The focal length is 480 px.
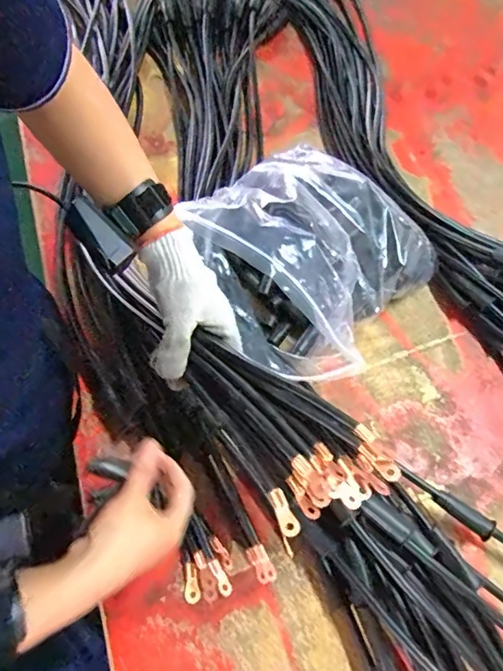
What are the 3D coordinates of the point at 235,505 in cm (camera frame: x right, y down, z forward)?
(-1.7, 18.2, 51.8)

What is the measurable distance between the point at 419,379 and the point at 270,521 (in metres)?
0.251

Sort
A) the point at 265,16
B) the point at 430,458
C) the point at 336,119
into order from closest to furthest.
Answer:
1. the point at 430,458
2. the point at 336,119
3. the point at 265,16

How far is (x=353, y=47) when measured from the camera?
34.39 inches

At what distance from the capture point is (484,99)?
0.867m

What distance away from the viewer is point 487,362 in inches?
24.29

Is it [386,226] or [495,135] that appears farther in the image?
[495,135]

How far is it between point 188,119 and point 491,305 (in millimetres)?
543

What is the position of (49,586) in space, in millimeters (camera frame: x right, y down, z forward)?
(-146, 181, 350)

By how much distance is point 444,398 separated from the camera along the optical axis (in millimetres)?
594

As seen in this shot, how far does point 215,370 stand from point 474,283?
1.250 ft

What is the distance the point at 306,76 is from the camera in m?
0.870

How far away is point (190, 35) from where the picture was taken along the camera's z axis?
86.7 cm

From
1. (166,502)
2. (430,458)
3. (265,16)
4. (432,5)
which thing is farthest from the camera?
(432,5)

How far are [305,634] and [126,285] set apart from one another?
406mm

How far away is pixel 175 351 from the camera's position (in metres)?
0.449

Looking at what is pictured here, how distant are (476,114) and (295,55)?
1.114 ft

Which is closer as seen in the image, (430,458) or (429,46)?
(430,458)

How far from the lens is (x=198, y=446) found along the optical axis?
0.542m

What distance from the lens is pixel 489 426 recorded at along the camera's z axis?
1.913ft

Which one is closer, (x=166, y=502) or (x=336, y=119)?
(x=166, y=502)

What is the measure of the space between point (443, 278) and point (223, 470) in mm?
380

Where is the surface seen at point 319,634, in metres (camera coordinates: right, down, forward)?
(0.067, 0.294, 0.478)
